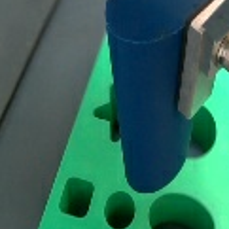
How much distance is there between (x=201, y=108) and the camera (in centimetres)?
30.0

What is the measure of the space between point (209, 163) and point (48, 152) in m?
0.18

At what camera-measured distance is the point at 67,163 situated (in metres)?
0.28

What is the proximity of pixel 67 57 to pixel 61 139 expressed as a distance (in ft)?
0.33

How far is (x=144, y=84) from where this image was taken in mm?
128

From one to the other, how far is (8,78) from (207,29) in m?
0.32

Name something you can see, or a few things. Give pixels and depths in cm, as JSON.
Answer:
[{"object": "peg", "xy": [154, 82], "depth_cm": 12.7}]

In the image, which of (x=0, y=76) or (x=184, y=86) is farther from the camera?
(x=0, y=76)

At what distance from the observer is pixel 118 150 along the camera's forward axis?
280mm

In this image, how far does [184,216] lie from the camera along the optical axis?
275mm

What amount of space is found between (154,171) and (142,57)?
69 mm

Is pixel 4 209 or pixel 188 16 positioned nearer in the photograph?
pixel 188 16

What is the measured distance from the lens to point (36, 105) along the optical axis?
0.38m

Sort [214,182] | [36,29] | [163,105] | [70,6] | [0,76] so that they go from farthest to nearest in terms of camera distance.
1. [70,6]
2. [36,29]
3. [0,76]
4. [214,182]
5. [163,105]

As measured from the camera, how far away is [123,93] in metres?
0.14

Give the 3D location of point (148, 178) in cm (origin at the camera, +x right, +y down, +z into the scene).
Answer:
(2.1, 2.9, 17.7)

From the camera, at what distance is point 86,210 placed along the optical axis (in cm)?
30.6

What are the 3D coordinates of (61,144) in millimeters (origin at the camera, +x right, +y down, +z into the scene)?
(-61, 27, 350)
